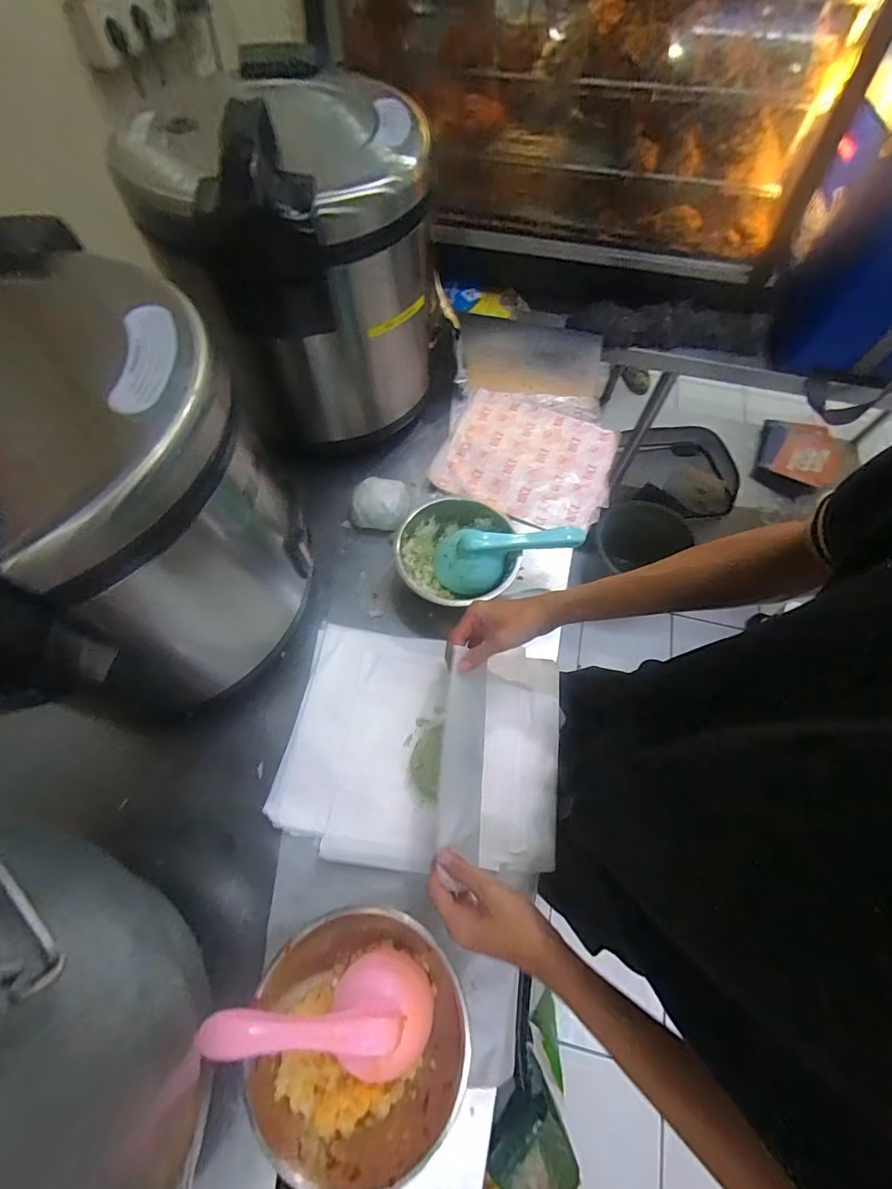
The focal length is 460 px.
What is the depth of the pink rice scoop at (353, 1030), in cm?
42.2
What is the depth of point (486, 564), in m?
0.586
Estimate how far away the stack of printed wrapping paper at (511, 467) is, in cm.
78.3
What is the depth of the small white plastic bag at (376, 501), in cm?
70.5
